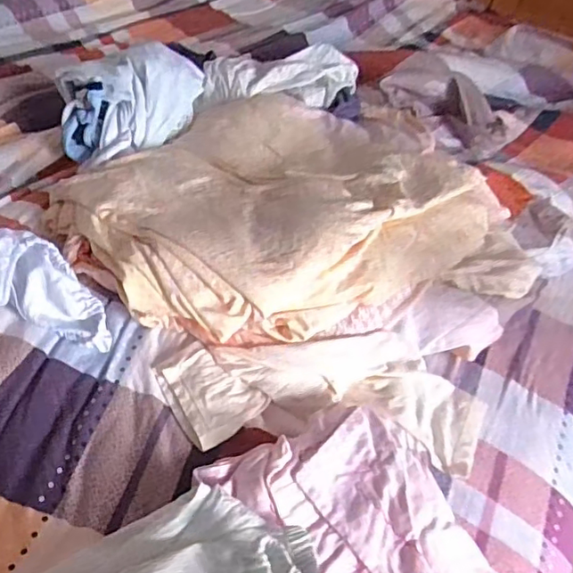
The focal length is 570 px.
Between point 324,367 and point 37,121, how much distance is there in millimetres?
655

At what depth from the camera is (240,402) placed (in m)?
0.647

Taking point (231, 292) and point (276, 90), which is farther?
point (276, 90)

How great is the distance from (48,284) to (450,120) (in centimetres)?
79.2

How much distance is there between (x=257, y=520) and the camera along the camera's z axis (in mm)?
516

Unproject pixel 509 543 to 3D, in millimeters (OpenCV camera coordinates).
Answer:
(234, 278, 636)

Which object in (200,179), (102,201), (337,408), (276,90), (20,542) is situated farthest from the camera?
(276,90)

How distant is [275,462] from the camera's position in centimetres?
55.8

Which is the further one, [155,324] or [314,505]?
[155,324]

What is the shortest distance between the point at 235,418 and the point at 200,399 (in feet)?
0.152

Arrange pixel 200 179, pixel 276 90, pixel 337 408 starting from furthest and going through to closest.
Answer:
1. pixel 276 90
2. pixel 200 179
3. pixel 337 408

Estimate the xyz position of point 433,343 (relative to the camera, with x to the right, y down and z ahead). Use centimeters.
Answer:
(18.1, 7.8, 77.5)

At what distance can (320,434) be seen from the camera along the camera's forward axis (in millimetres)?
596

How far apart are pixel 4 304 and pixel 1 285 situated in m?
0.024

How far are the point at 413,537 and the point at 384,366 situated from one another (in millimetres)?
221

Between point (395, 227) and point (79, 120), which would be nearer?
point (395, 227)

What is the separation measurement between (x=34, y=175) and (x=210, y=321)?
0.437 meters

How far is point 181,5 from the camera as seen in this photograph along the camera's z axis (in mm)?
1523

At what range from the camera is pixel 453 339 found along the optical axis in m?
0.781

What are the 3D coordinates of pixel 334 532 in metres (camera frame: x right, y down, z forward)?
(0.045, 0.236, 0.539)

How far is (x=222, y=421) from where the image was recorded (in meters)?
0.613

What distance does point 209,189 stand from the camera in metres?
0.795

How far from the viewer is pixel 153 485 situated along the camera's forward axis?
21.72 inches
